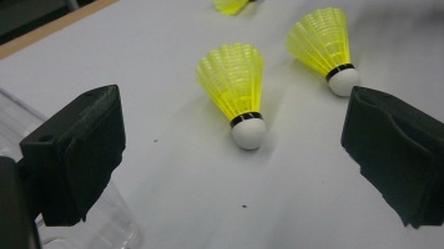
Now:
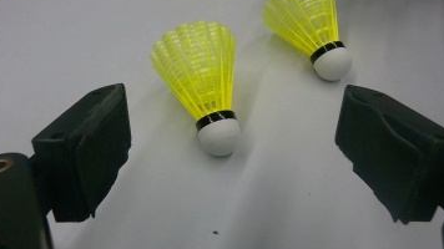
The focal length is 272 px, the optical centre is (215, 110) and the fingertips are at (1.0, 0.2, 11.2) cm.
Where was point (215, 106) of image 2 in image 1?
[247, 108]
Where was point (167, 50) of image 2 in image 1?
[210, 64]
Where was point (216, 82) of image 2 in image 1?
[248, 90]
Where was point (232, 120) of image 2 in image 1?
[260, 120]
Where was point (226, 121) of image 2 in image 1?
[255, 120]
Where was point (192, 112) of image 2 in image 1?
[227, 114]
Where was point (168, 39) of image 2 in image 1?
[212, 56]
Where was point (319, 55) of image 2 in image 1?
[333, 74]
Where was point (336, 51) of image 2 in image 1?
[347, 71]
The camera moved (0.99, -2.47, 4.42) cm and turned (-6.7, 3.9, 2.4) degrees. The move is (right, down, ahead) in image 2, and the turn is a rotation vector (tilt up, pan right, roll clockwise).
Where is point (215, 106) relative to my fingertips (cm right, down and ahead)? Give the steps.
Match in image 1: (247, 108)
Lens distortion: small
Without the rotation = (247, 108) rotated by (6.7, -3.9, -2.4) degrees = (228, 75)
Shift in y = 75 - 106 = -31 px
Pixels from centre = 75 - 110 = -35 px
Depth = (focal length * move down - pixels from centre * move ahead) / shift = (272 * (-2.47) - (-35) * 4.42) / (-31) = (-671.84 - (-154.7)) / (-31) = -517.14 / (-31) = 16.7 cm
Right of the camera = (x - centre x) * depth / focal length = (215 - 215) * 16.7 / 272 = 0.0 cm
Down from the camera = (y - centre y) * depth / focal length = (106 - 110) * 16.7 / 272 = -0.2 cm
Offset = (right, down, depth) - fingertips = (0.0, -0.2, 16.7) - (1.0, 0.2, 11.2) = (-1.0, -0.4, 5.5) cm
Between the fingers? no
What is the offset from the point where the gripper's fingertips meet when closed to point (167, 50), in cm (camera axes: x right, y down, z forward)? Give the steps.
Match in image 1: (210, 64)
Lens distortion: small
Without the rotation = (210, 64) rotated by (6.7, -3.9, -2.4) degrees = (188, 31)
Shift in x = 188 - 167 = 21 px
Pixels from centre = 188 - 215 = -27 px
Depth = (focal length * move right - pixels from centre * move ahead) / shift = (272 * 0.99 - (-27) * 4.42) / 21 = (269.28 - (-119.34)) / 21 = 388.62 / 21 = 18.5 cm
Right of the camera = (x - centre x) * depth / focal length = (167 - 215) * 18.5 / 272 = -3.3 cm
Down from the camera = (y - centre y) * depth / focal length = (50 - 110) * 18.5 / 272 = -4.1 cm
Offset = (right, down, depth) - fingertips = (-3.3, -4.1, 18.5) - (1.0, 0.2, 11.2) = (-4.3, -4.3, 7.3) cm
Between the fingers? no
